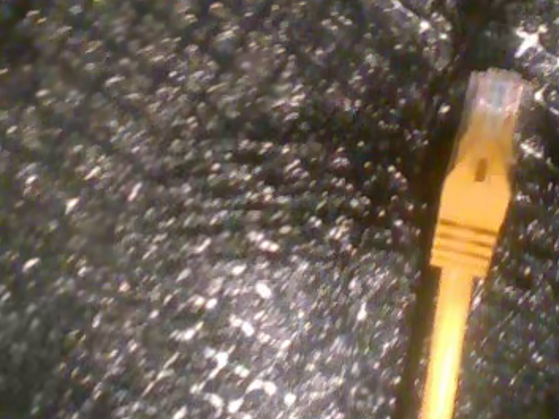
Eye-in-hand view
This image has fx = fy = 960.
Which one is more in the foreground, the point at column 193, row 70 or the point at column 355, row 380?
The point at column 193, row 70
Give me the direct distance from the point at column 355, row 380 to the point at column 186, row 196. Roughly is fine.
56 mm
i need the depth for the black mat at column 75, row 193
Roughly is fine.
192 mm
